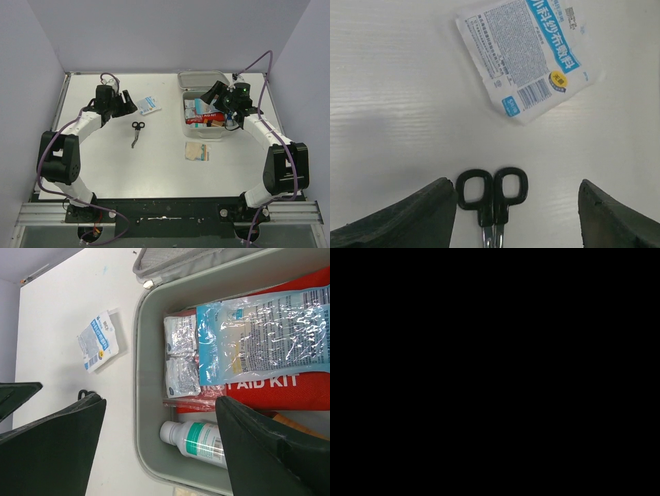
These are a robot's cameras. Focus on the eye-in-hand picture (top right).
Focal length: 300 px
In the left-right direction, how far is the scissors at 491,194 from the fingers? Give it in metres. left: 0.024 m
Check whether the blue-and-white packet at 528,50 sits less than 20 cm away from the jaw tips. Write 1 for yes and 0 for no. 1
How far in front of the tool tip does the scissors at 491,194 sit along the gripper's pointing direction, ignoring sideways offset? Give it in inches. around 1.7 in
